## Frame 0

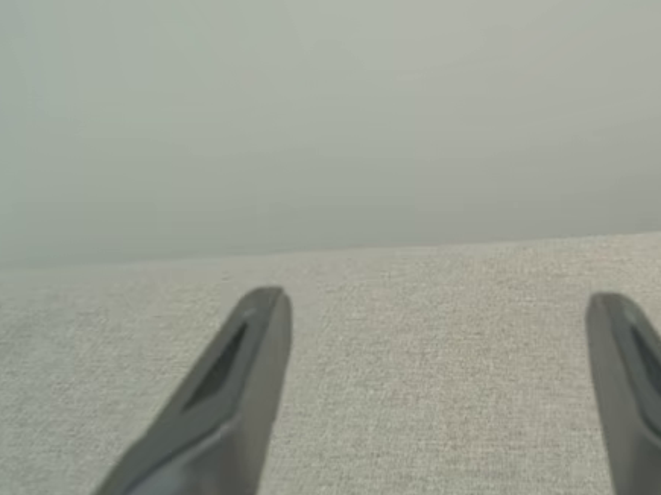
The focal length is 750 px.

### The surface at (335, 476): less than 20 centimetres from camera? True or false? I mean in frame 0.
false

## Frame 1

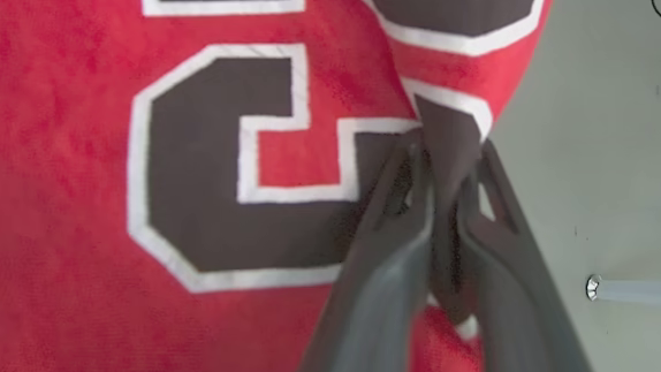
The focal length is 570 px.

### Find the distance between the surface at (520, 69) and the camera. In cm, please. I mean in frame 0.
That's 59.1 centimetres.

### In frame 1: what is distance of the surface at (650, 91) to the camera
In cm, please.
That's 99.8 centimetres.

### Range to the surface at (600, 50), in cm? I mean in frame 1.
It's about 93.3 centimetres away.

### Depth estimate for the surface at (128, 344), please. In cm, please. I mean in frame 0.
Estimated at 41.9 centimetres.

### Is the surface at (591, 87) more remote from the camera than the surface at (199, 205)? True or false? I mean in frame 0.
false

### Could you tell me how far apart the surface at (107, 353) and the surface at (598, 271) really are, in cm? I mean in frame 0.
I get 27.0 centimetres.

